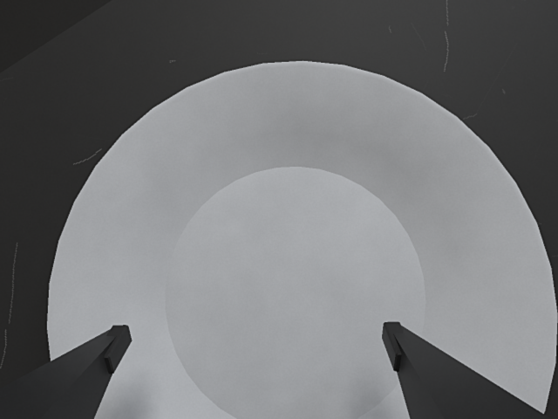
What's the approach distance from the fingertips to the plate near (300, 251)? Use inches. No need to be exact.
2 inches
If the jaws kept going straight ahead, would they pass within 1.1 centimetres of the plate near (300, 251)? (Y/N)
N
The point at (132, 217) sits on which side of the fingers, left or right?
left
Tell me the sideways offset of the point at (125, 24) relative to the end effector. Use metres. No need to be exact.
0.09 metres left
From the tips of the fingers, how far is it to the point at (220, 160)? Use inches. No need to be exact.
4 inches
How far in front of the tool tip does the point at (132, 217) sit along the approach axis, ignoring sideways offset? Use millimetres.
57 millimetres
